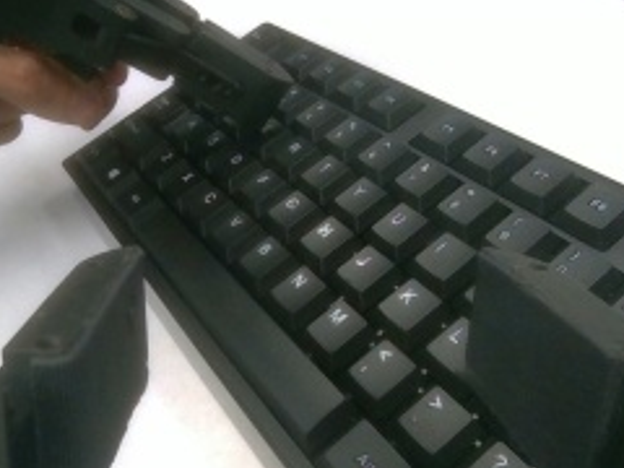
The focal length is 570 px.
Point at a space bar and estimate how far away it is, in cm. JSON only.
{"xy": [308, 404], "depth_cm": 15.1}
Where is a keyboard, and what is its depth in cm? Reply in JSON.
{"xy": [313, 230], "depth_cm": 18.8}
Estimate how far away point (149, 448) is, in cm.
17.8
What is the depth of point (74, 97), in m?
0.210
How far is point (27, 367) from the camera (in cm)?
6.6
